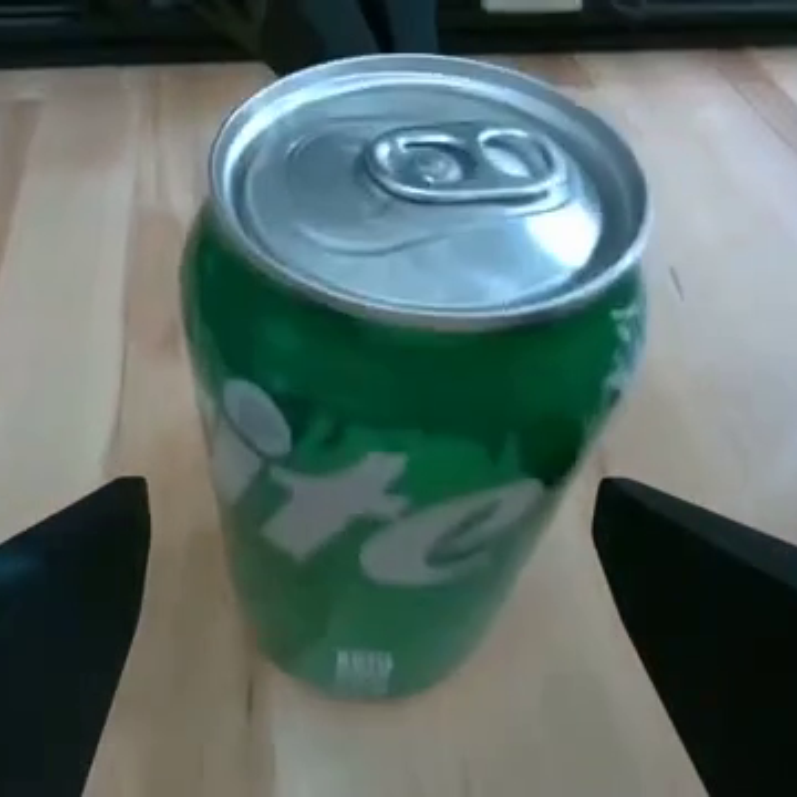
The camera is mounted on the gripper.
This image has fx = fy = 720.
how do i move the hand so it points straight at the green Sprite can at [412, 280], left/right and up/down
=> 0 mm right / 38 mm up
